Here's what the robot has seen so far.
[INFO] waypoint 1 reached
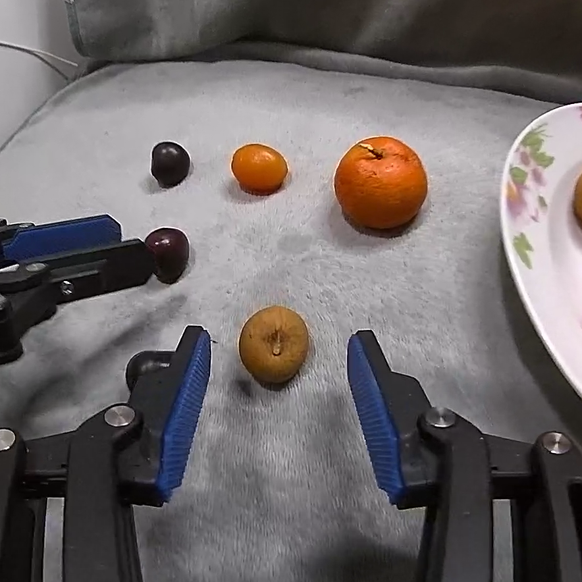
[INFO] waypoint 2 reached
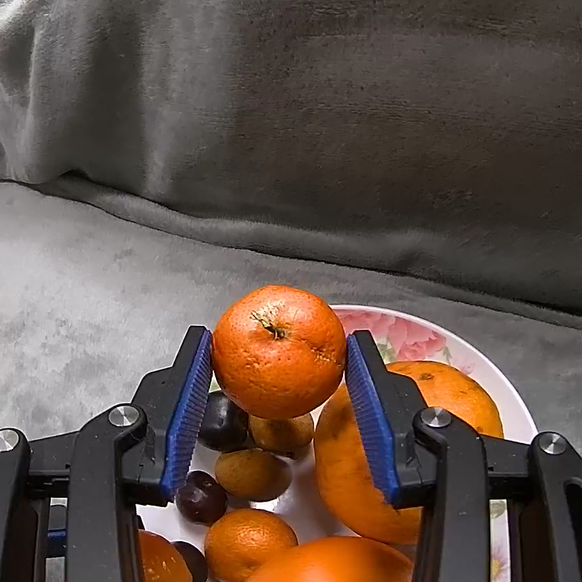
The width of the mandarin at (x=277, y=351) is 4.0 centimetres.
